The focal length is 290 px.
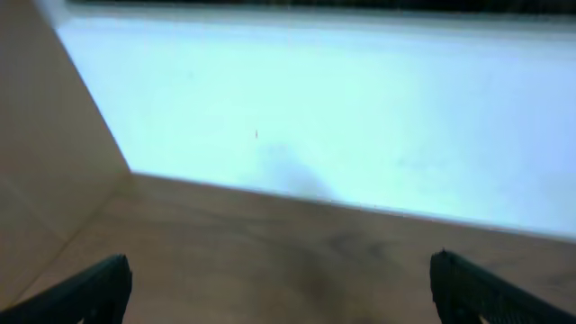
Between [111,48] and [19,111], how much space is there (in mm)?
173

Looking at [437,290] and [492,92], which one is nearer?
[437,290]

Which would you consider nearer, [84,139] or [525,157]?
[525,157]

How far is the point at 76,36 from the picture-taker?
19.71 inches

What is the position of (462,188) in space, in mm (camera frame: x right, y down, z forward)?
(323, 49, 545)

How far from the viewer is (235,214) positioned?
633 millimetres

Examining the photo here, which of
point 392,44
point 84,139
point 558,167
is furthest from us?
point 84,139

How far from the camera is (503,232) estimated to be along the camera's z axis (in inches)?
23.16

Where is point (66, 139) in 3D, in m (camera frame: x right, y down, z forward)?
(-0.422, -0.042, 0.545)

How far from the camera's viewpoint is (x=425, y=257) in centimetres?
55.1

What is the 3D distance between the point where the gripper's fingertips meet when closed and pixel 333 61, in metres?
0.40

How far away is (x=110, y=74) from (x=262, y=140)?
0.31m

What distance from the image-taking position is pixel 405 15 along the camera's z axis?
383 millimetres

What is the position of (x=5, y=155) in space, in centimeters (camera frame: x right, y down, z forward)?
(-44.1, -1.1, 44.9)

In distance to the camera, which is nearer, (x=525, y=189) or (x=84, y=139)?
(x=525, y=189)

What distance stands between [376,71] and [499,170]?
0.29 metres

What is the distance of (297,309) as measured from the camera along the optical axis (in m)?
0.49

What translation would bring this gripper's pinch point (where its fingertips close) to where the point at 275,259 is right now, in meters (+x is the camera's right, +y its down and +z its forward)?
(-0.026, 0.151, 0.458)

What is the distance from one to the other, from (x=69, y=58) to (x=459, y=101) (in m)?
0.67

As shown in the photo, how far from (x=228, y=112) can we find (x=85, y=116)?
29.4 cm

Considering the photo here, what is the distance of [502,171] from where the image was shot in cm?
50.1

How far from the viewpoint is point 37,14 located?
1.527ft

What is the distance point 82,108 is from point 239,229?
392mm

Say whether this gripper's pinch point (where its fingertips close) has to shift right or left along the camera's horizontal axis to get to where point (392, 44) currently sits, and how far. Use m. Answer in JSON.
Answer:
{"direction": "right", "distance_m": 0.145}

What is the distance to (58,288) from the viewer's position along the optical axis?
2.72 inches

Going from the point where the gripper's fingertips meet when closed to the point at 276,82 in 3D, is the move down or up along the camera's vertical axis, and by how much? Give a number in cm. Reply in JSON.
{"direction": "up", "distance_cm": 16.6}

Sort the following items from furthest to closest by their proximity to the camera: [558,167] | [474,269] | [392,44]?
1. [558,167]
2. [392,44]
3. [474,269]
